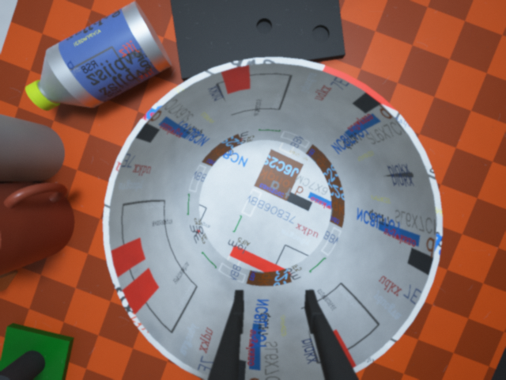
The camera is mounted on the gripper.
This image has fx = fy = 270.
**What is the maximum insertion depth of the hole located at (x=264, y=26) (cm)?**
0.8

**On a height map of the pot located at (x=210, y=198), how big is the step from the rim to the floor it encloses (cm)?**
15.4

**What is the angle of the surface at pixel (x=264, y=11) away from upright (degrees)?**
90

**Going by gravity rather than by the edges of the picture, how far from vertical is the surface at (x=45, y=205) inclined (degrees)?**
0

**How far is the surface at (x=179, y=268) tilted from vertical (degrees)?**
11

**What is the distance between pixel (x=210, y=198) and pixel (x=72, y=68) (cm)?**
19.5

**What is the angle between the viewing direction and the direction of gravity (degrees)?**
3

